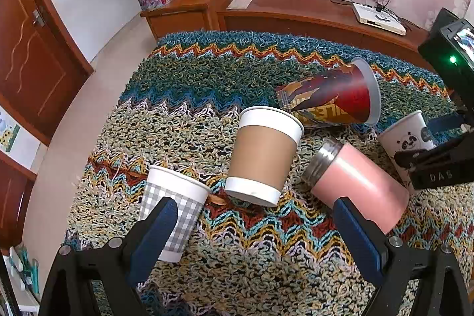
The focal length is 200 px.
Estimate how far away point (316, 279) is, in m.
0.17
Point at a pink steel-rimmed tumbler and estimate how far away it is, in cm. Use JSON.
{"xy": [358, 183], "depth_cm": 16.1}
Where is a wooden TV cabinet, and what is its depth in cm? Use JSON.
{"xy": [302, 10], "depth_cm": 98.4}
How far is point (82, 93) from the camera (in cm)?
136.3
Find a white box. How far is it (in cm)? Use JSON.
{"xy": [379, 18], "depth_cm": 88.0}
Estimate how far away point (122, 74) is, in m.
1.39
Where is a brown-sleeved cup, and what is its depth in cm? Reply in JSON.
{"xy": [262, 156], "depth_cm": 17.9}
